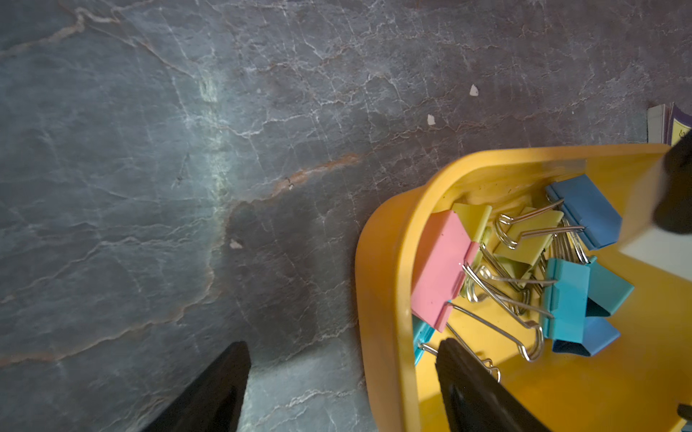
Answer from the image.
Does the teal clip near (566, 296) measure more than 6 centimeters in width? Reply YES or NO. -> NO
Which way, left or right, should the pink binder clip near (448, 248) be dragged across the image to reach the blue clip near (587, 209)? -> right
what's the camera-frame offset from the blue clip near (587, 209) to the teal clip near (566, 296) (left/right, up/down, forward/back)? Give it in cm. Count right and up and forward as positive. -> [-1.6, -5.8, 0.0]
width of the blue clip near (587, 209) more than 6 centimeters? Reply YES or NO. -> NO
